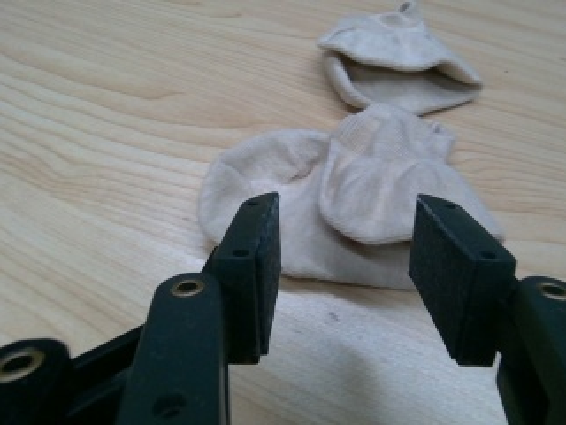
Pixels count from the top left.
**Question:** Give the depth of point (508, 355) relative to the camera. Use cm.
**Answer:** about 6.4 centimetres

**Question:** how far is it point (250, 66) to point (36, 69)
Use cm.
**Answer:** about 11.8 centimetres

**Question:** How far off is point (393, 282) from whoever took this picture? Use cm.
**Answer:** about 14.1 centimetres

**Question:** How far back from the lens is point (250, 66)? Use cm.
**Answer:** about 23.3 centimetres

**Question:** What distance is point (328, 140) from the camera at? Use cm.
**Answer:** about 16.8 centimetres

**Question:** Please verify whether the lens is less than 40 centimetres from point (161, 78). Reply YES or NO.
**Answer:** YES

